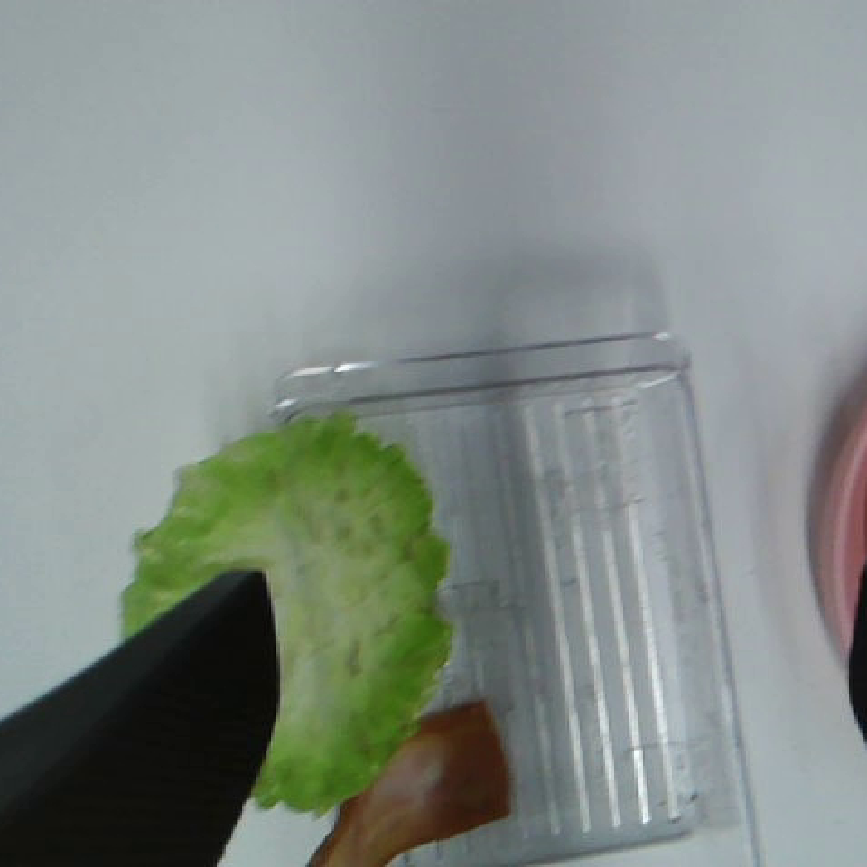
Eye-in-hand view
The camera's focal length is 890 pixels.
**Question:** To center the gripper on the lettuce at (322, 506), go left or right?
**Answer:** left

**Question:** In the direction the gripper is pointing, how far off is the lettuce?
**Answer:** about 143 millimeters

